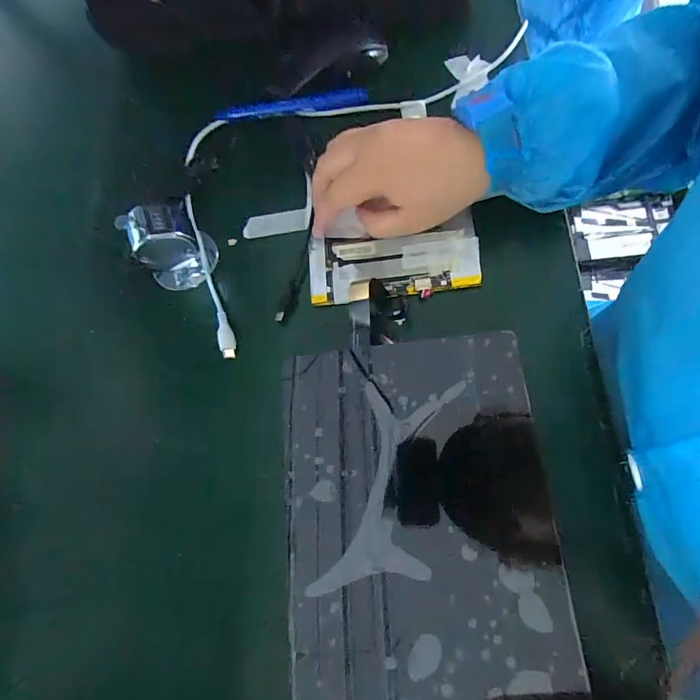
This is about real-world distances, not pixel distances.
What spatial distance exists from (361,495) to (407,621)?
69 millimetres

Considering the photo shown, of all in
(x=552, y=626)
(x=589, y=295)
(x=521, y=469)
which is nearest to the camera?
(x=552, y=626)

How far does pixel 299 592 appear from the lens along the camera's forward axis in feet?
0.730

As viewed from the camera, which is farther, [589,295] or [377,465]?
[589,295]

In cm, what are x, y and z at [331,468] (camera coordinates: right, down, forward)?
(-1.0, 7.1, 24.4)

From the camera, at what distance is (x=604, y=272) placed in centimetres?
80.7

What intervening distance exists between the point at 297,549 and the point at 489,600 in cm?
10.9

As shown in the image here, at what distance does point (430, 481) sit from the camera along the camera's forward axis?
0.237 meters

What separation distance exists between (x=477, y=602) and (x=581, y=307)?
0.681 feet

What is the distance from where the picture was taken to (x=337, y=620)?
0.213m

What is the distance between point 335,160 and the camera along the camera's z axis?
11.43 inches

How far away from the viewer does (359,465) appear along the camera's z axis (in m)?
0.244

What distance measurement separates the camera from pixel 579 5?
0.599m

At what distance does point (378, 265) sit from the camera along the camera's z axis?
31.4 cm

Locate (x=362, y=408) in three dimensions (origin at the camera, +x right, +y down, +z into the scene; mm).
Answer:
(8, 37, 257)

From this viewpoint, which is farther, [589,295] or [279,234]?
[589,295]

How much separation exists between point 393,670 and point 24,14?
5.808ft

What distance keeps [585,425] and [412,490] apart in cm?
11.8

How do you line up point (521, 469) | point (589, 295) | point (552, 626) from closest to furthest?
point (552, 626) → point (521, 469) → point (589, 295)

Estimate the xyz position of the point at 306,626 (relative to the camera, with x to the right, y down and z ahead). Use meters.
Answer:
(-0.023, 0.148, 0.215)

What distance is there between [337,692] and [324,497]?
9.6 centimetres

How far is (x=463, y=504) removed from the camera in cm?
22.8

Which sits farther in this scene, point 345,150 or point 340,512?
point 345,150
